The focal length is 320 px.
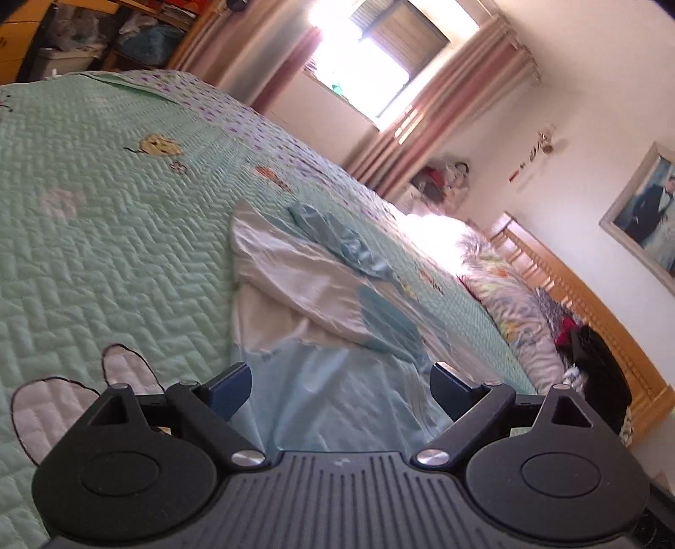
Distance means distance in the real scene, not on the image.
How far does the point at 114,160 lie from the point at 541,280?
2004mm

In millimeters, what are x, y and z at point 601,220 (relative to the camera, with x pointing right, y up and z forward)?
(1677, 467, 1478)

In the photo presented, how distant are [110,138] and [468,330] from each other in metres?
0.912

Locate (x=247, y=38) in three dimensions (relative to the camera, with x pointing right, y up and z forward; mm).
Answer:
(-616, 1669, 1503)

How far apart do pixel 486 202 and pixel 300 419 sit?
2.553 metres

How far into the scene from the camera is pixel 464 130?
2.413 metres

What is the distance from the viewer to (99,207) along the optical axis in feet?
0.765

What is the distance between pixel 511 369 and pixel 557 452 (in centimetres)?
98.1

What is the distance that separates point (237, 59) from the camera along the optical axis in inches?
61.76

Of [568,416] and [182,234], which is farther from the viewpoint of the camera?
[182,234]

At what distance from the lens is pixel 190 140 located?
507mm

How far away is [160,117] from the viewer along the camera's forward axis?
49.6 centimetres

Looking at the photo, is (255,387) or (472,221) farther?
(472,221)

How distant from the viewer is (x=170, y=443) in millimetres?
60

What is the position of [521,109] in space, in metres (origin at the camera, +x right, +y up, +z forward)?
(1.717, 1.743, 2.273)

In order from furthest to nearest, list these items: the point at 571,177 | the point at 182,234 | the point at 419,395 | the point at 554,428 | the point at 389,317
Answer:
the point at 571,177 > the point at 389,317 > the point at 419,395 > the point at 182,234 > the point at 554,428

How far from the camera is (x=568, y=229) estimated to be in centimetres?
167.4

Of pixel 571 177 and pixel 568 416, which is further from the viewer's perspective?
pixel 571 177

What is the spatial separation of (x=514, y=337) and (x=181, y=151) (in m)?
1.236

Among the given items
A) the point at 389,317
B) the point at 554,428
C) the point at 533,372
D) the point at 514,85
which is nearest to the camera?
the point at 554,428

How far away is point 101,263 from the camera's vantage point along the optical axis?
19.9cm

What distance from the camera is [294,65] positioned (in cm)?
179.9

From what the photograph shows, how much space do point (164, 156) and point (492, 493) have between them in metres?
0.513
